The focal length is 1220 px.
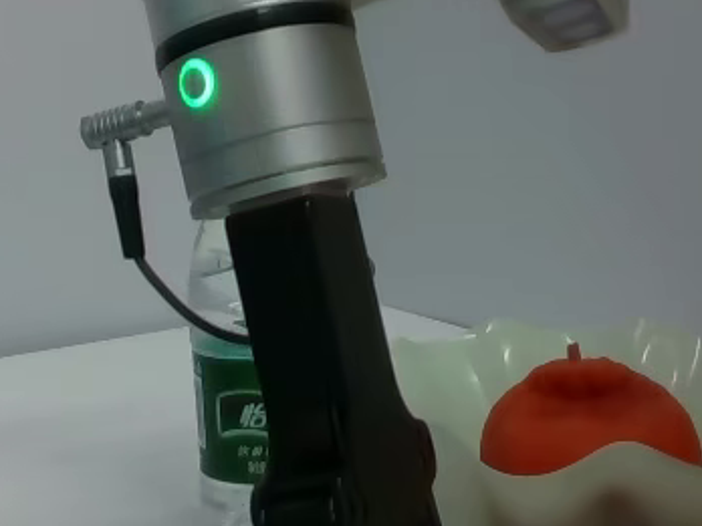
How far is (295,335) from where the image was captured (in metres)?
0.317

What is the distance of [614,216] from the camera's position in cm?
76.5

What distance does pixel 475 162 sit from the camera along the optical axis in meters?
0.874

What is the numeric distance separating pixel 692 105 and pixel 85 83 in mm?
439

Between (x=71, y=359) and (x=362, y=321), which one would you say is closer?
(x=362, y=321)

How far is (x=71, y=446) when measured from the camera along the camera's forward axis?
66.9cm

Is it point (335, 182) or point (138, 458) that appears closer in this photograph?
point (335, 182)

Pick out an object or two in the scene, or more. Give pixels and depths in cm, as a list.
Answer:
- orange (590, 416): 49.3 cm
- fruit plate (549, 508): 45.7 cm

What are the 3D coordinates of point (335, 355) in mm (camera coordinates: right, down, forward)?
(-4, 24, 315)

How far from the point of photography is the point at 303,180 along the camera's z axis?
1.018ft

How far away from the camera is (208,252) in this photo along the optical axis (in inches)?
20.02

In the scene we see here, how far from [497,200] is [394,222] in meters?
0.131

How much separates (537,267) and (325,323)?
53.4 centimetres

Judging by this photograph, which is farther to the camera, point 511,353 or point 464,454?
point 511,353

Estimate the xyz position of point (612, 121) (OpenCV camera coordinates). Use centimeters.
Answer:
(16.0, -8.7, 75.6)

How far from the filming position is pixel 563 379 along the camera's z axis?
51.4 centimetres

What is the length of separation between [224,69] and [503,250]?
0.570 m

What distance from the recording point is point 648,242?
29.25 inches
